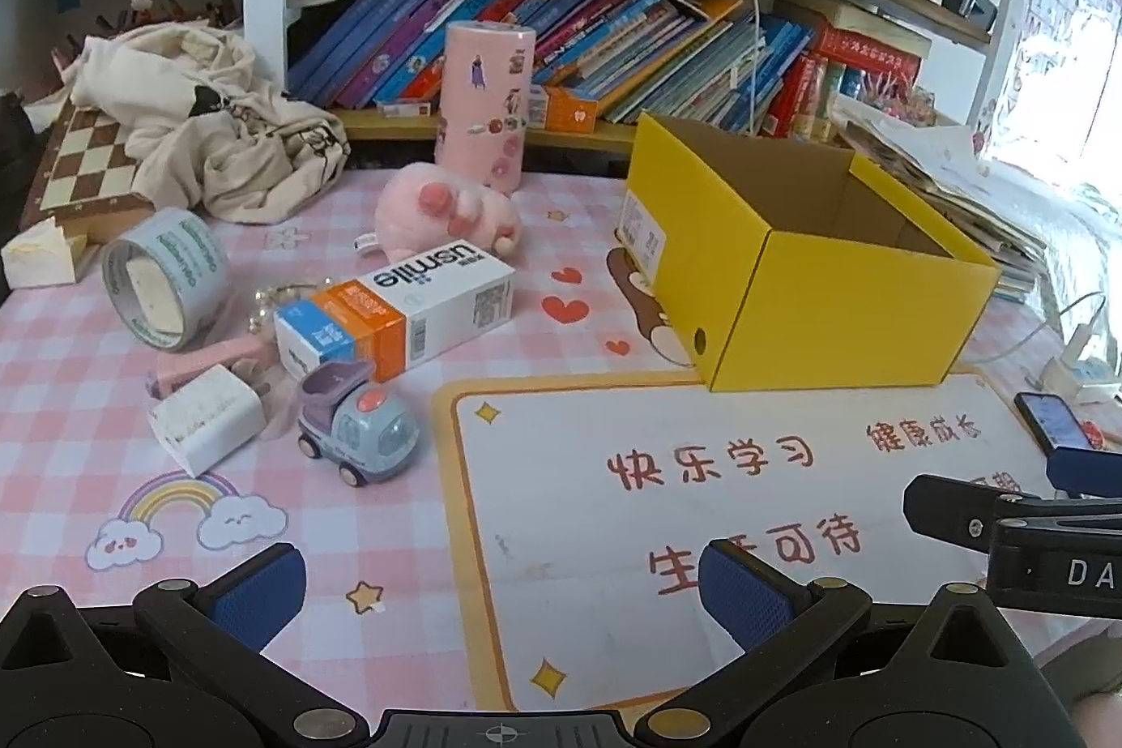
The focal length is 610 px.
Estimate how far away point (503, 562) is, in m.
0.27
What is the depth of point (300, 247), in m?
0.46
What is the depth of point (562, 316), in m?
0.42
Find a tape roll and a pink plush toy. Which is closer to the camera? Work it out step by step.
Tape roll: pixel (167, 278), depth ≈ 30.1 cm
Pink plush toy: pixel (428, 208), depth ≈ 39.0 cm
Comparison: 30.1 < 39.0
Closer to the camera: tape roll
